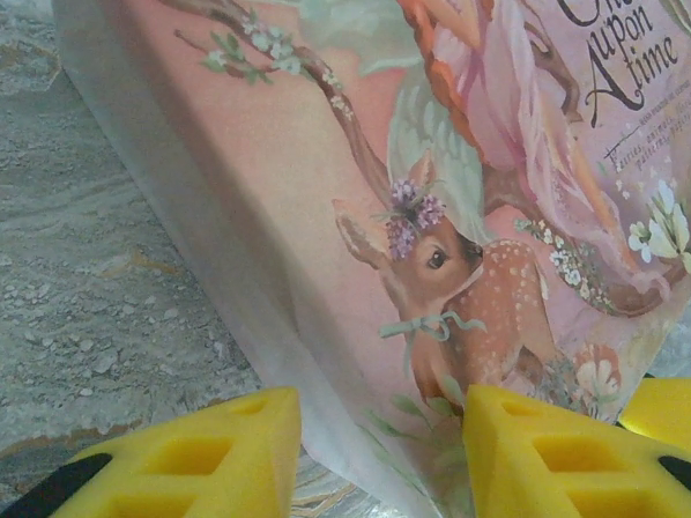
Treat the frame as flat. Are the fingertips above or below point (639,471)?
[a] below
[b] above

[b] above

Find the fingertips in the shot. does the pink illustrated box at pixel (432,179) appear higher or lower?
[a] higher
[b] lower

[a] higher

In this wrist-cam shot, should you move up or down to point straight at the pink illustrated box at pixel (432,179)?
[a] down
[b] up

[b] up

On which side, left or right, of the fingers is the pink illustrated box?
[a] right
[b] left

[a] right

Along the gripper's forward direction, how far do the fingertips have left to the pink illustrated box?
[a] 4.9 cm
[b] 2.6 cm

[b] 2.6 cm

